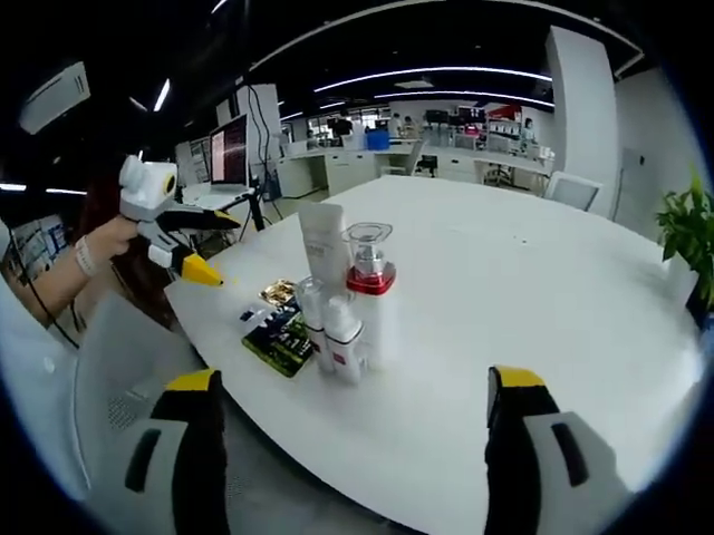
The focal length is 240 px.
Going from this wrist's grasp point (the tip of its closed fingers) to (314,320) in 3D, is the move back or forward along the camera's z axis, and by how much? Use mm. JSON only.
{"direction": "forward", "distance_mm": 83}

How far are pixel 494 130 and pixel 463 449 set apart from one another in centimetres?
539.7

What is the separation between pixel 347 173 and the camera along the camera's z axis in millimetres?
2858

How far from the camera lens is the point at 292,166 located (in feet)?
11.68

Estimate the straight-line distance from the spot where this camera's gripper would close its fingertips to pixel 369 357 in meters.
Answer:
0.12

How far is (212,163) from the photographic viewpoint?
732 millimetres

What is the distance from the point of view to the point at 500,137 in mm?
3390

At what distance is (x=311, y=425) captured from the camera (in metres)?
0.20

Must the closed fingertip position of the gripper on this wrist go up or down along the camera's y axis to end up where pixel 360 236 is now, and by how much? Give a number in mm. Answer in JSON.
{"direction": "up", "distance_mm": 80}

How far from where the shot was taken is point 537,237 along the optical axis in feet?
1.58

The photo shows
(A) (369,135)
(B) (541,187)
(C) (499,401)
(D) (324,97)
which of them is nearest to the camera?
(C) (499,401)

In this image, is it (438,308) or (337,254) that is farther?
(438,308)

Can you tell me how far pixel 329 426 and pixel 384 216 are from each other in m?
0.57

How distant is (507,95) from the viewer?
326.5 centimetres

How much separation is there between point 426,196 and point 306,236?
27.63 inches

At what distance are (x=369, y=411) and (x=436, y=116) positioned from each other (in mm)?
5422

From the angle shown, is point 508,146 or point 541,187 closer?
point 541,187

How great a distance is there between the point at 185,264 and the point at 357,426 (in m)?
0.24

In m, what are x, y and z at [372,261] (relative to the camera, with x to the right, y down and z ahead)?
(0.014, -0.005, 0.189)

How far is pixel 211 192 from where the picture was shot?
0.75 meters

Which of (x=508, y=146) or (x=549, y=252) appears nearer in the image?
(x=549, y=252)

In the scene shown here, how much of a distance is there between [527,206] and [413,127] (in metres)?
5.23

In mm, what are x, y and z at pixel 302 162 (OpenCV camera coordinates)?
(-870, -1773, 3605)

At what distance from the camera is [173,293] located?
17.21 inches

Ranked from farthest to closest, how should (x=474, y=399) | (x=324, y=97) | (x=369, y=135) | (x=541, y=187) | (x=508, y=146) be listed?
1. (x=324, y=97)
2. (x=508, y=146)
3. (x=541, y=187)
4. (x=369, y=135)
5. (x=474, y=399)

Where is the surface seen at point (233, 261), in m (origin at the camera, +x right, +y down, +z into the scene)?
(-0.304, -0.016, 0.537)

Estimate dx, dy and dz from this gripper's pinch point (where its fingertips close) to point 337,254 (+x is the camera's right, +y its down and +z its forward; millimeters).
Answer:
(-26, -67, 78)
